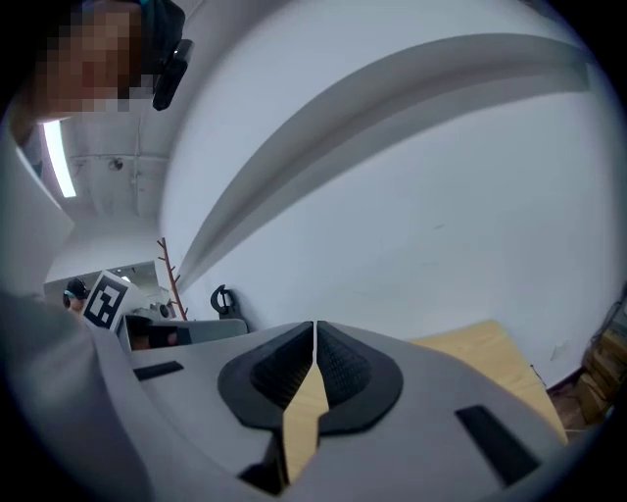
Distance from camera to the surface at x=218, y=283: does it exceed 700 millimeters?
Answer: yes
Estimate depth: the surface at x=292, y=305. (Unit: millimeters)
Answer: approx. 633 millimeters
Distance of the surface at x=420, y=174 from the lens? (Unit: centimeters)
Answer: approx. 35.3 centimeters
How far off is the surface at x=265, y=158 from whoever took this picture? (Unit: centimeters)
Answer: approx. 46.4 centimeters
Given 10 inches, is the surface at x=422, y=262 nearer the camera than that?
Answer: no
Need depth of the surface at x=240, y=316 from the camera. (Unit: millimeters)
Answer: approx. 877 millimeters
